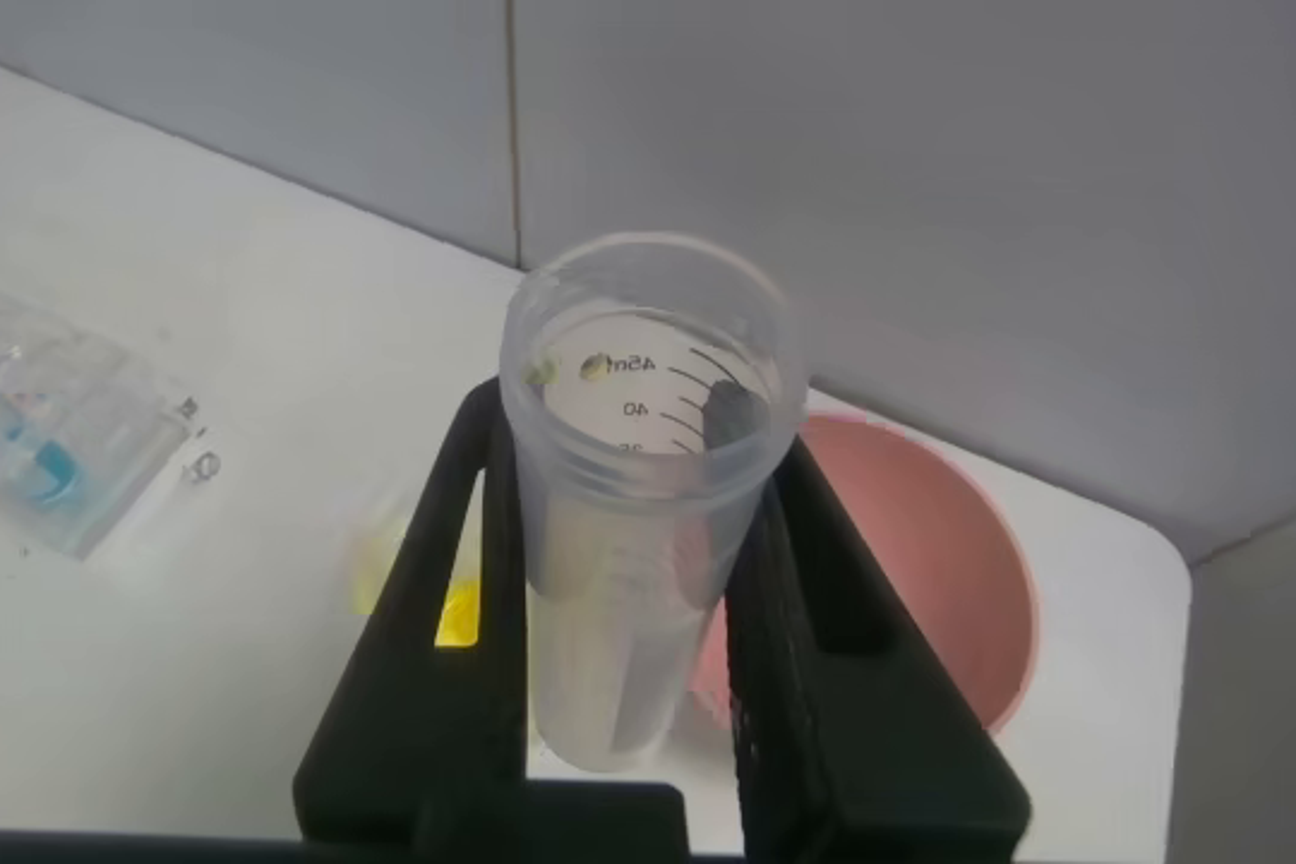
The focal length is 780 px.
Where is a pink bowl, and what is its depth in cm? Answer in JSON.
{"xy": [934, 531], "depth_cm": 34.0}
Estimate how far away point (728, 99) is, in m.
0.320
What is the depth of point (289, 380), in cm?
43.5
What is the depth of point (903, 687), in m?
0.075
